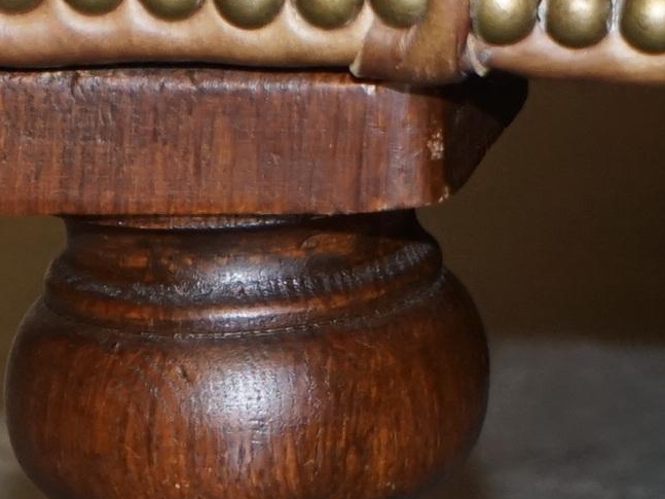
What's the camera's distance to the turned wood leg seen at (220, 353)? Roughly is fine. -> 67cm
